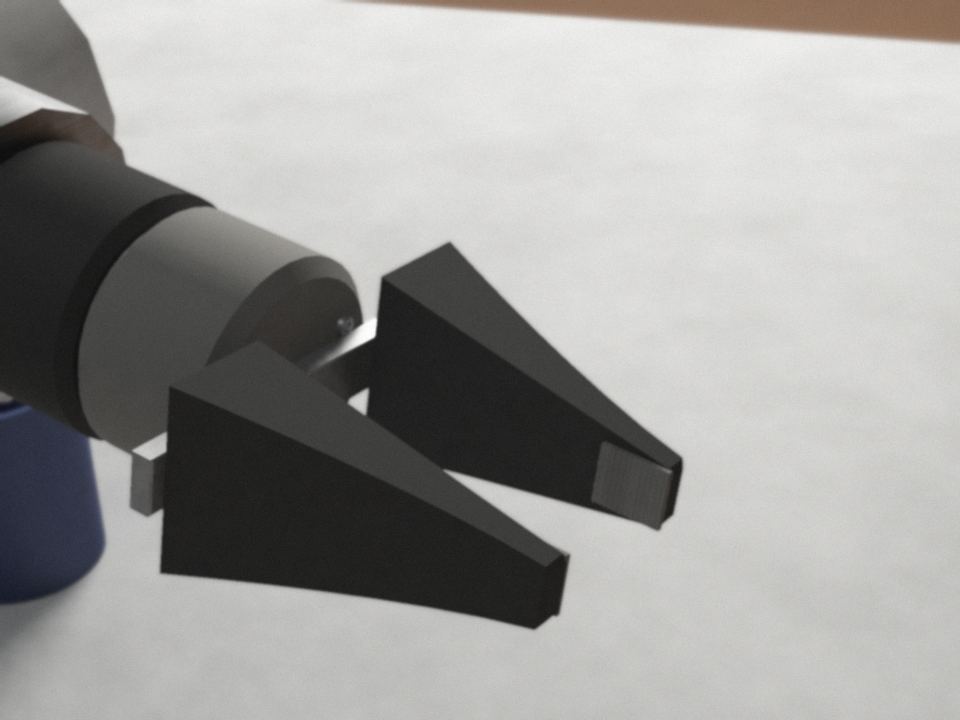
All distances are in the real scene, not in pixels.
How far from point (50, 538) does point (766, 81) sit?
0.58 meters

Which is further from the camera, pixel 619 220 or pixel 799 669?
pixel 619 220

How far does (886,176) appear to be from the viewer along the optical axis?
3.330ft

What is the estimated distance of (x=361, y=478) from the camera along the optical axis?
376 millimetres

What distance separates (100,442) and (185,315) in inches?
16.63

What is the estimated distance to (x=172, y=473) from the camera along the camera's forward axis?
1.276 ft

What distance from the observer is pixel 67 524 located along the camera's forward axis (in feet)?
2.36

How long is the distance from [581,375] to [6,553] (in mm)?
355

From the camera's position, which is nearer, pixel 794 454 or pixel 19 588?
pixel 19 588

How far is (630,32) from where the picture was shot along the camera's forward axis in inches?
47.62

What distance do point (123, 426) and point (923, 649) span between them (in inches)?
14.20

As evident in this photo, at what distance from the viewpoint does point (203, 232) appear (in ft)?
1.39

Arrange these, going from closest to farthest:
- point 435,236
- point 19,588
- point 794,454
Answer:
point 19,588
point 794,454
point 435,236

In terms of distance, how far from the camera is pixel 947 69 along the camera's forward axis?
1138 millimetres

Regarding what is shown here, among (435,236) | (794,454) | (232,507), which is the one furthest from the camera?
(435,236)

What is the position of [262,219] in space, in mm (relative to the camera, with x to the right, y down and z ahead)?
(-114, -73, 998)

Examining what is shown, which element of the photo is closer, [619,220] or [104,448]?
[104,448]

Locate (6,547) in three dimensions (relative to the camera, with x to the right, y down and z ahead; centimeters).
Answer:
(-17.6, 7.0, 70.9)

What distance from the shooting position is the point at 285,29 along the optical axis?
4.057 ft

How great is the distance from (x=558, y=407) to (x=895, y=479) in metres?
0.39

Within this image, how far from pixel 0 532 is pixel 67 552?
2.9 cm

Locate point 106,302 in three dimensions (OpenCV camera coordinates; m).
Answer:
(-0.082, -0.013, 0.418)

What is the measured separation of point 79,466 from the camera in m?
0.72
